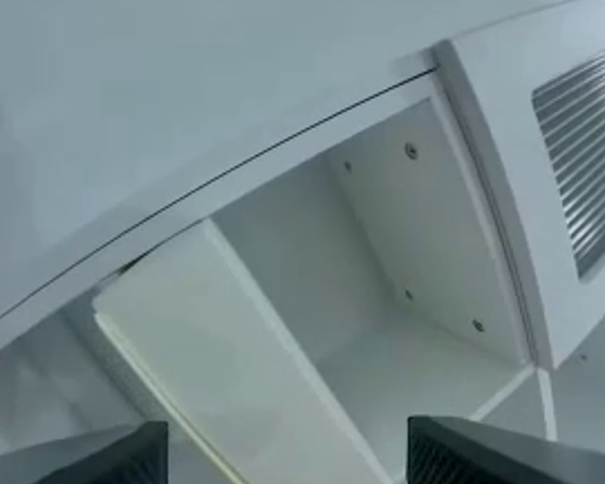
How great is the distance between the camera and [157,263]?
0.121 m

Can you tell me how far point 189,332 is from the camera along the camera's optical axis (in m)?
0.126

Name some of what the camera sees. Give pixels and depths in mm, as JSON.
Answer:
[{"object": "pale slab", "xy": [234, 384], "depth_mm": 133}]

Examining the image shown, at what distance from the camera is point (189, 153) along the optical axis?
0.178m

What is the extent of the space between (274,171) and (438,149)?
0.407 ft

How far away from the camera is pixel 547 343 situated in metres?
0.254

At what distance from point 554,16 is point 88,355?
0.613 metres

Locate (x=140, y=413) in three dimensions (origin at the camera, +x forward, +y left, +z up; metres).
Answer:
(0.398, 0.220, -0.233)

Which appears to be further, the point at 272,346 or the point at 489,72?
the point at 489,72

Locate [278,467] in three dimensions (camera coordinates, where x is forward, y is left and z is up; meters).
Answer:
(0.142, 0.010, -0.107)

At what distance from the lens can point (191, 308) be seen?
0.413 ft

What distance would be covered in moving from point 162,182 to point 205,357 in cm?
10.0

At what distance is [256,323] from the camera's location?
5.26 inches

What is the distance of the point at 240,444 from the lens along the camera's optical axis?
0.136 m

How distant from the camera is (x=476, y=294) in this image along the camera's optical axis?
28.6 centimetres

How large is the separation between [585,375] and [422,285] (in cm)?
55.2

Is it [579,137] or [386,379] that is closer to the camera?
[579,137]

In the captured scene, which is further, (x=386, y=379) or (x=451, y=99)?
(x=386, y=379)
